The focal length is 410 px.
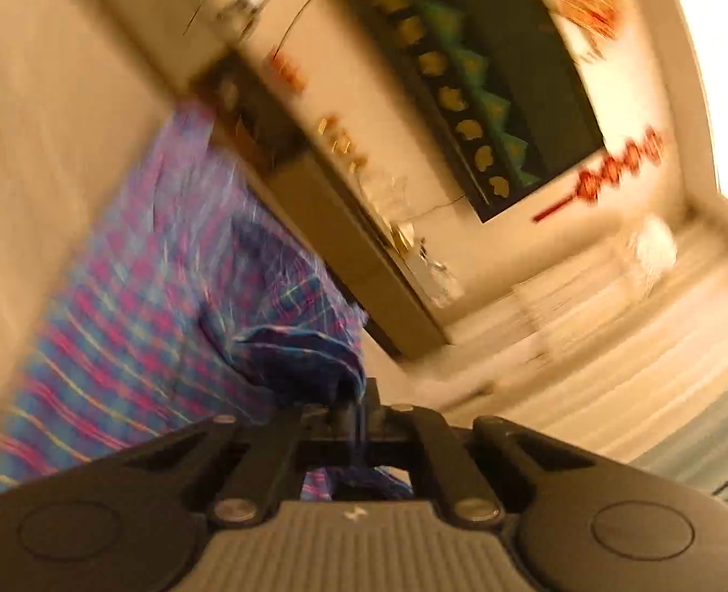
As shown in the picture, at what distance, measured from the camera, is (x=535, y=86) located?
1556mm

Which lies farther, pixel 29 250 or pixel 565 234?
pixel 565 234

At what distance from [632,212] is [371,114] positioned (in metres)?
1.733

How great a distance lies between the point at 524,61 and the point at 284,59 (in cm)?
102.0

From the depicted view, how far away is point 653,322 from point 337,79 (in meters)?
2.050

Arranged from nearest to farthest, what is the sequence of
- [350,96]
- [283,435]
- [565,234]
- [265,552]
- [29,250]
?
[265,552], [283,435], [29,250], [350,96], [565,234]

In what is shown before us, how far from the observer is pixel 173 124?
0.346m

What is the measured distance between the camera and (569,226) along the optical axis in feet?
7.064

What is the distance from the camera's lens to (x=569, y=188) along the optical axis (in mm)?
2002

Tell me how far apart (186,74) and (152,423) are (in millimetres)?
1389

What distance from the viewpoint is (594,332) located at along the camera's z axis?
205.5 centimetres

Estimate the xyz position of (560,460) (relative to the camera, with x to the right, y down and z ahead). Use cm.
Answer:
(4.2, 3.5, 7.5)

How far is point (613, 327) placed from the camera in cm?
200.1

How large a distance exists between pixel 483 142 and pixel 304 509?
1883 millimetres

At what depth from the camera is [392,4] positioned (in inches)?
51.89

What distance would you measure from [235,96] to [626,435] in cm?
234.5

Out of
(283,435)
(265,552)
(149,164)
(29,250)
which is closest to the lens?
(265,552)

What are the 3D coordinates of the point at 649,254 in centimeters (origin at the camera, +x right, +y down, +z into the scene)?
(154.4, -23.1, 181.8)

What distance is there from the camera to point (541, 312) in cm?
204.6

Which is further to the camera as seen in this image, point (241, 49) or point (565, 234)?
point (565, 234)

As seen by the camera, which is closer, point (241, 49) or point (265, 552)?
point (265, 552)

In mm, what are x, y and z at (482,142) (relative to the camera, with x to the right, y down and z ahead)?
(538, -695, 1707)

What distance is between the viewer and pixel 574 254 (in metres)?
2.267
